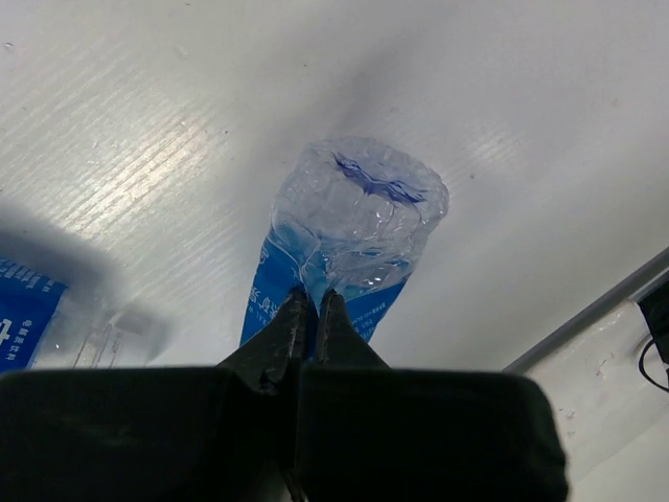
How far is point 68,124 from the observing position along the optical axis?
18.9 cm

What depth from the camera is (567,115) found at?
0.24 meters

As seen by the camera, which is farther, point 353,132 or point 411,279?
point 411,279

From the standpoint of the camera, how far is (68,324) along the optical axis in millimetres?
189

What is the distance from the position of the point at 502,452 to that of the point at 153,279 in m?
0.22

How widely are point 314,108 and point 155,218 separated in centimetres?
9.9

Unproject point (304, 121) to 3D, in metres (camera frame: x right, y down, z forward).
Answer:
(-0.015, -0.068, 0.211)

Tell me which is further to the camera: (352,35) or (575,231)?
(575,231)

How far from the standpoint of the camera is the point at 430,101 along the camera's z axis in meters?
0.22

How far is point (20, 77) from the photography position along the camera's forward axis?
18.0cm

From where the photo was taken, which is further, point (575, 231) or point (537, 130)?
point (575, 231)

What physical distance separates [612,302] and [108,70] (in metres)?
0.34

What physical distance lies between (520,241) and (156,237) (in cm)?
21.7

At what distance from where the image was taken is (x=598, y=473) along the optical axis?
0.35 m

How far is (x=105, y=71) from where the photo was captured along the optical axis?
0.609ft

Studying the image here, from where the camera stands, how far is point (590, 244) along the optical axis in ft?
0.90

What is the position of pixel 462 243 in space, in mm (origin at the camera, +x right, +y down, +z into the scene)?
(79, -7, 253)
